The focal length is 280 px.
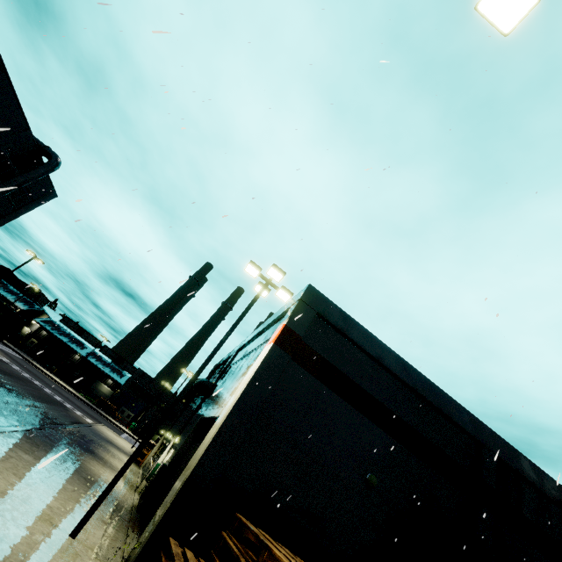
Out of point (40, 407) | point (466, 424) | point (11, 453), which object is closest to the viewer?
point (11, 453)

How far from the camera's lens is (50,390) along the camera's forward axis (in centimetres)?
3309

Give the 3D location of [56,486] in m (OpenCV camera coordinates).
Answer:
(-7.41, 6.80, 9.28)

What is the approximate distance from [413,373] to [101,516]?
44.0ft

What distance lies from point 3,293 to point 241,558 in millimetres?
76494

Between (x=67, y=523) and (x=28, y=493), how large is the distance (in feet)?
4.40

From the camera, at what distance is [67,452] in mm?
13586

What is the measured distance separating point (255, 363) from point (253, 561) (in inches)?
340

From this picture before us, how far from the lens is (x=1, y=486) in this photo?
7102 mm

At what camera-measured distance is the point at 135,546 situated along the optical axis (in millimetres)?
7223

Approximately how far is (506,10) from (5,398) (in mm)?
25543

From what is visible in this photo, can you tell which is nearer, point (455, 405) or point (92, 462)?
point (455, 405)

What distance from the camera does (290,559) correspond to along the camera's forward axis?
2639 millimetres

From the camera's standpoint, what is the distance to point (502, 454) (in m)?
13.4

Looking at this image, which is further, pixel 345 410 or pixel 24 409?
pixel 24 409

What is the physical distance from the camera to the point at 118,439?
31312 millimetres

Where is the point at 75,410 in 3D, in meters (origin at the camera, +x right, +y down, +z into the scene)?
(-23.33, 14.74, 31.97)

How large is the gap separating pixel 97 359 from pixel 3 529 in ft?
231

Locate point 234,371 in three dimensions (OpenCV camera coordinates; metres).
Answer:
(-2.88, 5.62, 17.55)

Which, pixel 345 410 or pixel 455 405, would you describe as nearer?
pixel 345 410

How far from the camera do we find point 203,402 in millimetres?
18484

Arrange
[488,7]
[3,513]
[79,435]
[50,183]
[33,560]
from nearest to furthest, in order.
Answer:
[488,7] → [33,560] → [3,513] → [79,435] → [50,183]

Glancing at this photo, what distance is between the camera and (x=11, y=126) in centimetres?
2355
